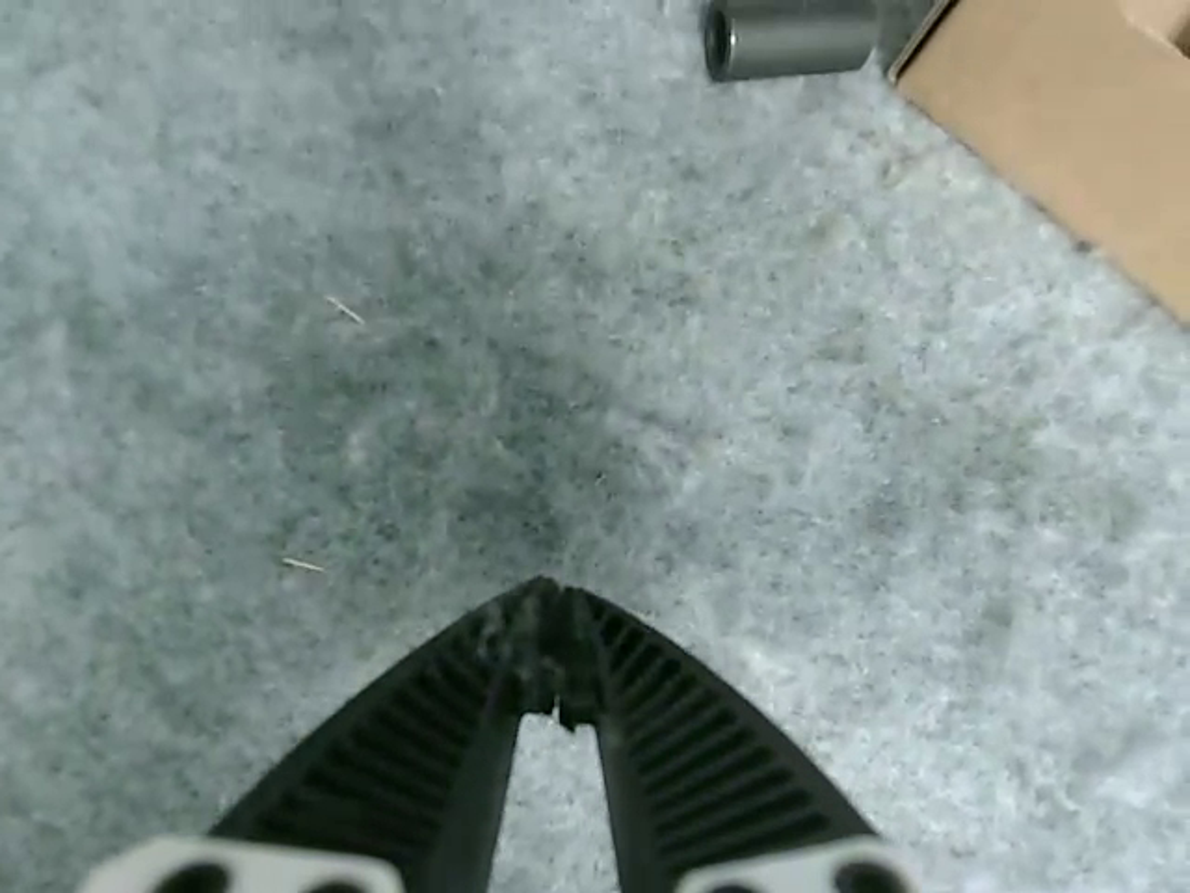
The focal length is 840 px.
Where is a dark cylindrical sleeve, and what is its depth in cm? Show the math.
Location: (791, 38)
Edge pixels: (703, 40), (876, 40)
Apparent size = 876 - 703 = 173 px
Real size ≈ 3.8 cm
Distance = focal length * real size / apparent size = 840 * 3.8 / 173 = 18.5 cm
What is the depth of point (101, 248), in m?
0.161
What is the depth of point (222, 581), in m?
0.148
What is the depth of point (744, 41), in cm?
17.9
